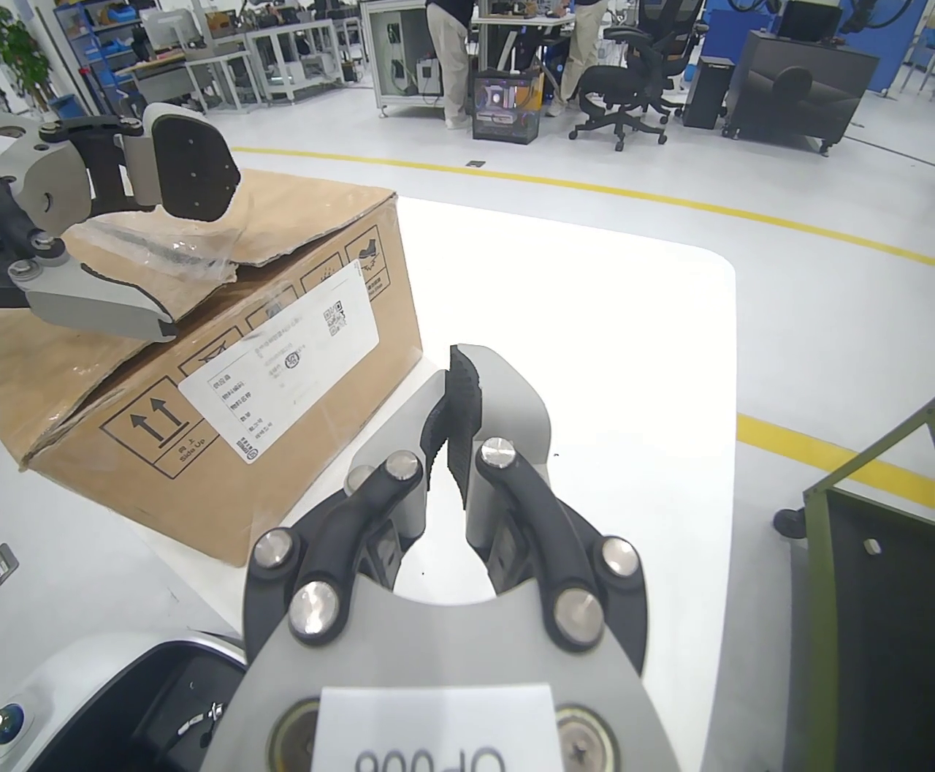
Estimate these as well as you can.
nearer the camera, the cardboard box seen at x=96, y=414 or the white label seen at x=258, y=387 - The cardboard box.
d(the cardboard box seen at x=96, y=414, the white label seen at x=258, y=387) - 7 cm.
